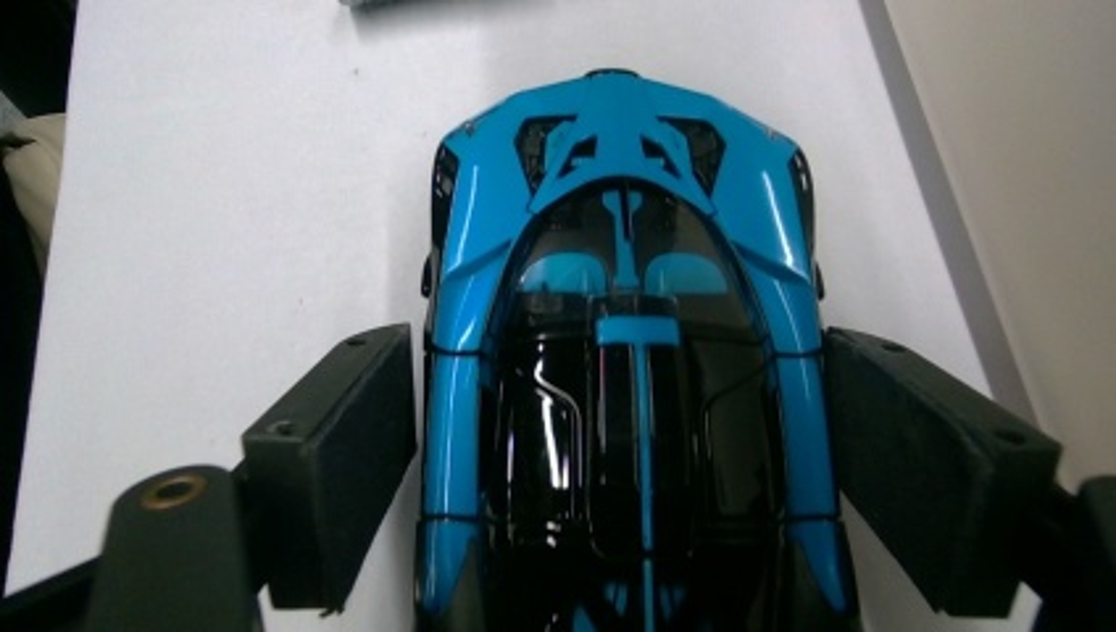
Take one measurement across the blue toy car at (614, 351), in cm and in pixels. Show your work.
Actual size ≈ 5.5 cm
Edges: (427, 351), (819, 351)
Size in pixels = 819 − 427 = 392 px
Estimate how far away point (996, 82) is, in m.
0.14
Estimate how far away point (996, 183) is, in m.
0.13
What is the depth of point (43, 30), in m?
0.34
